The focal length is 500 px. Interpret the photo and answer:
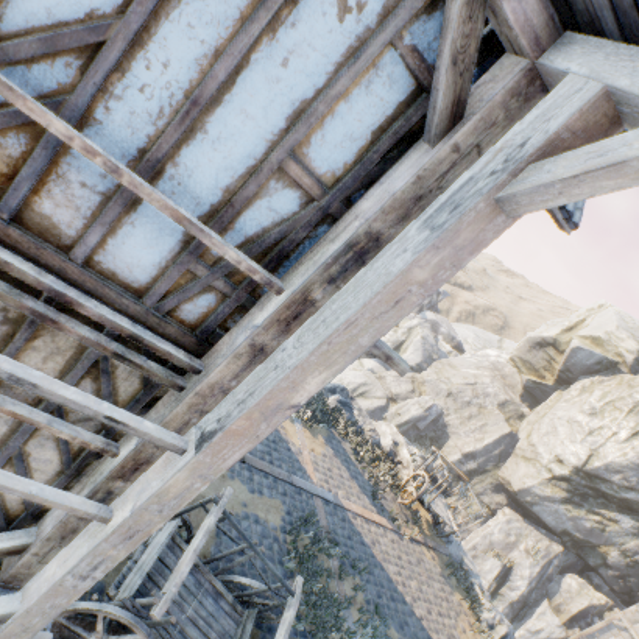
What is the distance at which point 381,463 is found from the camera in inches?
605

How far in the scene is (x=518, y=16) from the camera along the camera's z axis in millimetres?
2628

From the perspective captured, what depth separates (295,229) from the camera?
3376 mm

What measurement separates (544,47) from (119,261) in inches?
107

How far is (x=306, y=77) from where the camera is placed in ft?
9.57

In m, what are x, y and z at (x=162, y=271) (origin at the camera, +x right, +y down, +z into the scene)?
(-1.05, -0.30, 3.36)

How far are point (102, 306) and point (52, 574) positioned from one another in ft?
7.01

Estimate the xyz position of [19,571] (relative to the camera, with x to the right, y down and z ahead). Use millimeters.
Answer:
(-2694, 2265, 4216)

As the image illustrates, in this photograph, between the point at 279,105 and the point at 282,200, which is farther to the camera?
the point at 282,200

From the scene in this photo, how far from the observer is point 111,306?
336 centimetres

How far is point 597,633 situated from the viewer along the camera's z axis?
2617 centimetres

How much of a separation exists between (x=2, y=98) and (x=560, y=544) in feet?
114

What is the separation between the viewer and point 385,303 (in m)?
2.68

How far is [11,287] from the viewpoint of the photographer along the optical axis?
2981 mm

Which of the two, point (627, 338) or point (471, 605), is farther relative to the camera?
point (627, 338)

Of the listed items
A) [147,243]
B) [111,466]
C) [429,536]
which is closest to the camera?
[147,243]

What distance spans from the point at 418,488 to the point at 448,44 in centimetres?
1351

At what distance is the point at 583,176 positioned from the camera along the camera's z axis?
2.19m

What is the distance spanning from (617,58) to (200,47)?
199 cm

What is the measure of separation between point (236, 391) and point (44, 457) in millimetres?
2139

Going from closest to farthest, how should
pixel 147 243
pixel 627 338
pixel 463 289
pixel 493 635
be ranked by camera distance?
1. pixel 147 243
2. pixel 493 635
3. pixel 627 338
4. pixel 463 289

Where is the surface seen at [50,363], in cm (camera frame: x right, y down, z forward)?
(-195, 33, 356)

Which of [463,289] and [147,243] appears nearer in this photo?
[147,243]
